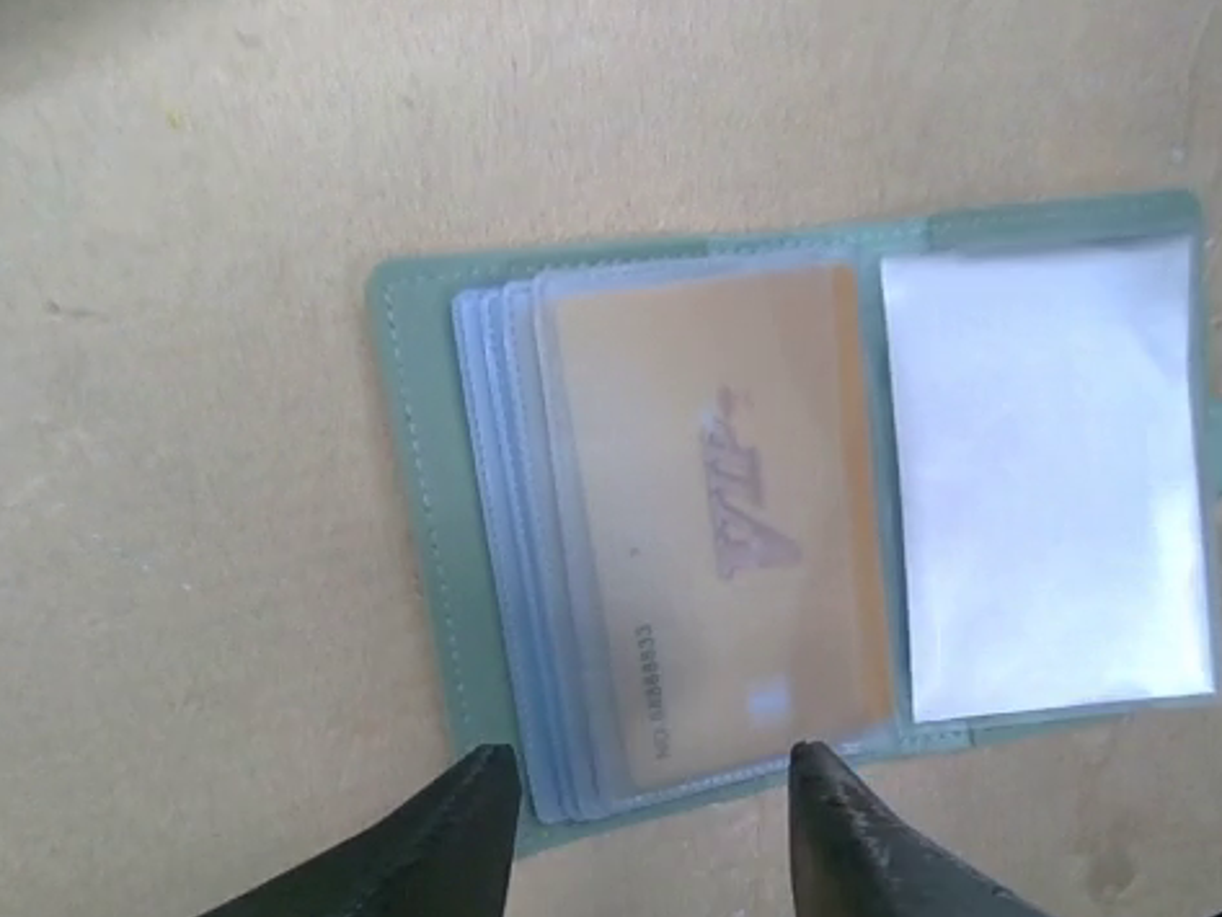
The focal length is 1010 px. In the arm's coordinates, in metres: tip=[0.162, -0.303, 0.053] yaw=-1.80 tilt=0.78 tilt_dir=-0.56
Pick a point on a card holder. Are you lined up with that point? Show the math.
Card holder: at (517, 471)
Going straight down, the gripper lands at: (592, 710)
Gap right in the image ≈ -0.013 m
Gap up in the image ≈ 0.043 m
Image right, in the arm's axes = (cos(yaw), sin(yaw)) = (cos(-1.80), sin(-1.80)) = (-0.227, -0.974)
Image up, in the arm's axes = (-sin(yaw), cos(yaw)) = (0.974, -0.227)
Move = gap right × image right + gap up × image up = -0.013 × (-0.227, -0.974) + 0.043 × (0.974, -0.227) = (0.045, 0.003) m
Goal = tip + move = (0.162, -0.303) + (0.045, 0.003) = (0.207, -0.300) m
Distance to move = √(0.045² + 0.003²) = 0.045 m
Lined up (within 0.02 m)? 0.045 ≥ 0.02, so no
